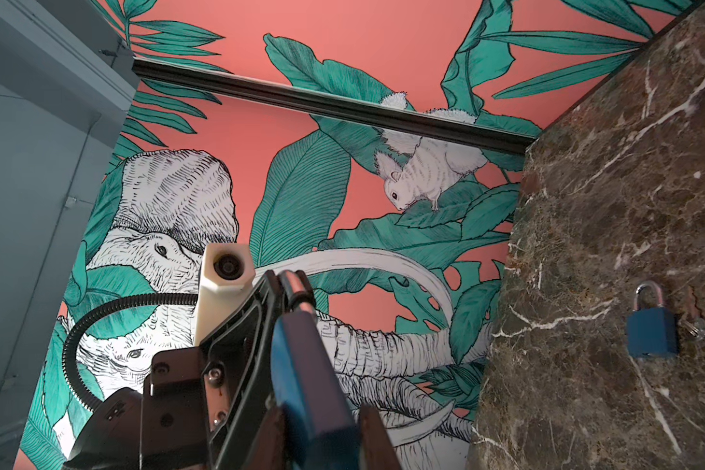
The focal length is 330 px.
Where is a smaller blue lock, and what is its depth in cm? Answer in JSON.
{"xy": [652, 323], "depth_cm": 27.3}
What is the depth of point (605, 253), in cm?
36.4
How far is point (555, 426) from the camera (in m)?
0.377
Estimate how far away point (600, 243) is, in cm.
37.4
